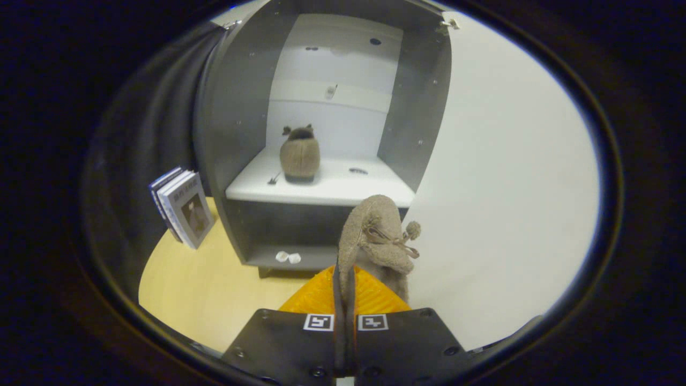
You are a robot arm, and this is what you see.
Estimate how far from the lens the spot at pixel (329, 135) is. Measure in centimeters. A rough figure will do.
Approximately 47 cm.
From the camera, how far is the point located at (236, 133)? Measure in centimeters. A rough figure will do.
Approximately 24 cm.
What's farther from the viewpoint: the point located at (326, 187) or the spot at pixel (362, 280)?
The point located at (326, 187).
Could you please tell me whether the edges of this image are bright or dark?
The edges of the image are dark, with the scene showing inside a rounded fisheye view.
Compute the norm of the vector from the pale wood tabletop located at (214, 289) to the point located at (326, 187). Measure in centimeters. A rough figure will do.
Approximately 43 cm.
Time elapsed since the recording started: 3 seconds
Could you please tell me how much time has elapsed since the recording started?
3 seconds have elapsed since the recording started.
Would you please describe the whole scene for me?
A gripper with orange and black parts holds a brownish-grey, fabric-like object in front of an open grey cabinet with a white shelf. A round brown object sits on the shelf, and some books stand to the left on a pale wood surface. A plain white surface fills the right side of the view.
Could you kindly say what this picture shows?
It shows a gripper holding a soft-looking brownish-grey object near an open grey cabinet, which has a round brown item on its white shelf.
